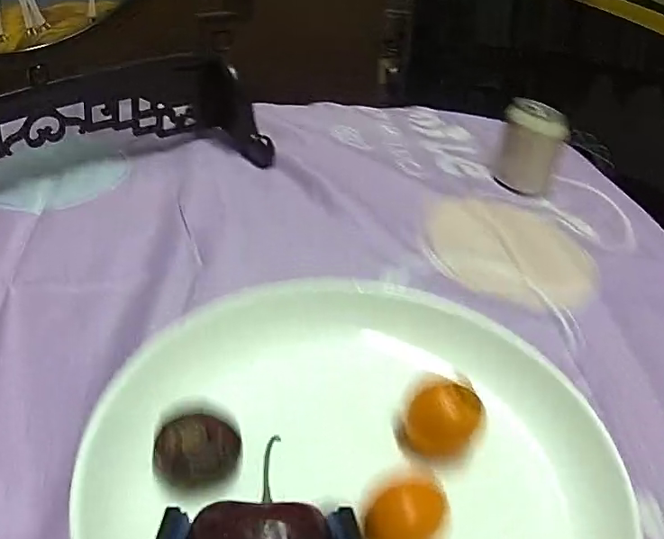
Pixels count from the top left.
[request] distance camera the point at <352, 164>
[reply] Approximately 0.537 metres.
[request] Depth check: is the point at <587, 234> in front of the point at <634, 118> from the camera's point of view? (yes/no)
[reply] Yes.
[request] Give me the depth of the point at <60, 158>.
[reply] It's roughly 0.465 metres from the lens.
[request] What's the length of the vector from the point at <587, 234> to the point at <60, 158>?
[reply] I'd say 0.499 metres.
[request] Pick the nearer of the point at <296, 129> and the point at <427, 525>.
[reply] That would be the point at <427, 525>.
[request] From the camera's point of view, is the point at <302, 399> more than 0.4 metres away? (yes/no)
[reply] No.
